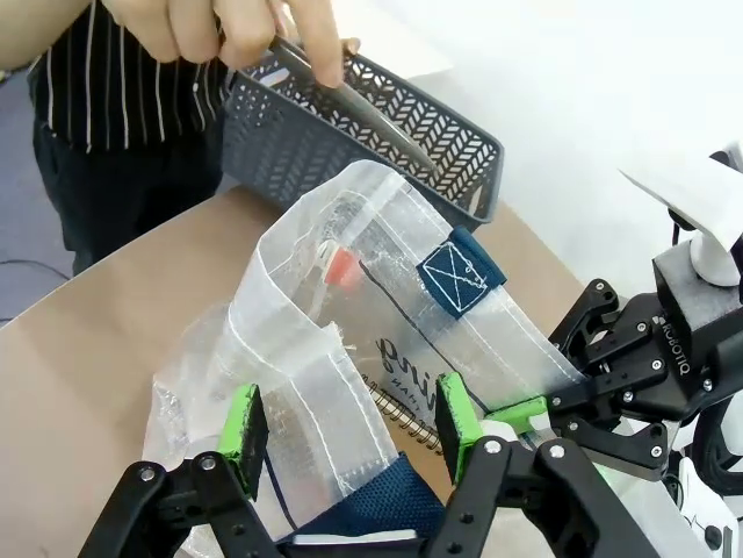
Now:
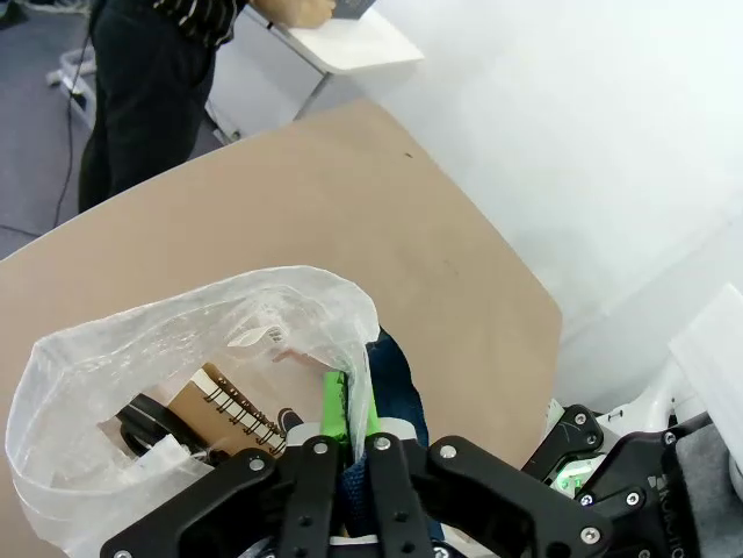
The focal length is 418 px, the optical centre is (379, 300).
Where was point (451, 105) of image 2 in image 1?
[483, 111]
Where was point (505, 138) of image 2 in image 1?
[539, 141]
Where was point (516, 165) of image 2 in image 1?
[552, 167]
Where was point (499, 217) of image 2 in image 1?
[539, 220]
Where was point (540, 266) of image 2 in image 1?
[583, 266]
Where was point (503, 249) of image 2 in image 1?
[540, 251]
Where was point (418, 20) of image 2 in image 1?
[444, 30]
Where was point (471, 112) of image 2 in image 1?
[504, 117]
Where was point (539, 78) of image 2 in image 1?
[567, 79]
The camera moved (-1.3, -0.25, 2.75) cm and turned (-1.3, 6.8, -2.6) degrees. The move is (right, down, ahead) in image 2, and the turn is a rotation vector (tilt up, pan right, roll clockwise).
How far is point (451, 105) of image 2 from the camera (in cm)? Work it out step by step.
In image 1: (483, 111)
Lens distortion: too large to triangulate
Estimated depth ≈ 128.3 cm
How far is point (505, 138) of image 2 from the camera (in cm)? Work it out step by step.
In image 1: (539, 141)
Lens distortion: too large to triangulate
Estimated depth ≈ 126.4 cm
